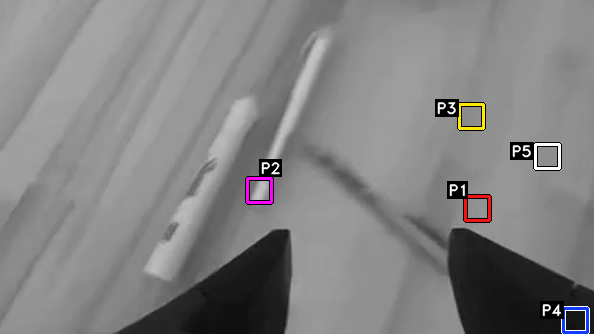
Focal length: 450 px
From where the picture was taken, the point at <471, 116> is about 33.4 centimetres away.
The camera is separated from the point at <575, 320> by 5.8 centimetres.
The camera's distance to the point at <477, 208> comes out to 31.7 centimetres.
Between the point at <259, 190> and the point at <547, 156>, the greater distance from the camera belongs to the point at <547, 156>.
